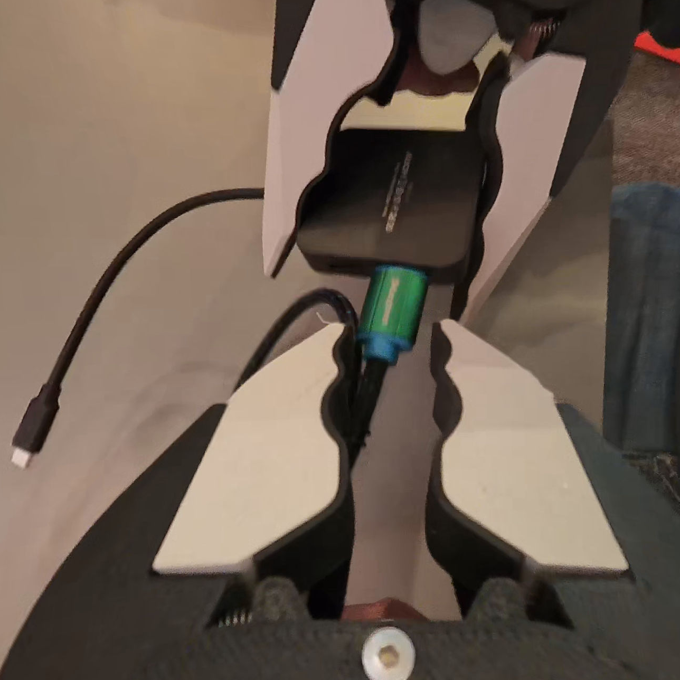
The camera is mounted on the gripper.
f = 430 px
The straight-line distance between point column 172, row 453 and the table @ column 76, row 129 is 0.281m.
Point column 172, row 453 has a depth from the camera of 0.085m.
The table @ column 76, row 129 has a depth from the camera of 0.288m.
